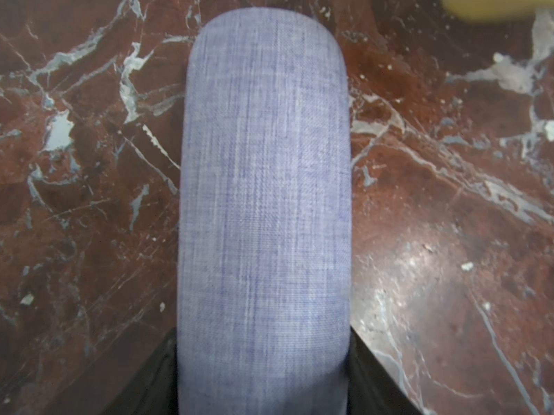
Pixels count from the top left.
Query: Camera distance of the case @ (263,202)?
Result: 0.07 m
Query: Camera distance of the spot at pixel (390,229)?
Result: 0.11 m
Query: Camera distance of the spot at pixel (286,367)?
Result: 0.07 m
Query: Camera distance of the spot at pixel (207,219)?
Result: 0.07 m
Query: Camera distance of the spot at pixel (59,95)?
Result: 0.12 m
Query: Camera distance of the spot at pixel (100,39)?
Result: 0.12 m
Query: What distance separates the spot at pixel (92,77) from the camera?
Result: 0.12 m
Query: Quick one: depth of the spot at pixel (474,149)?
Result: 0.12 m
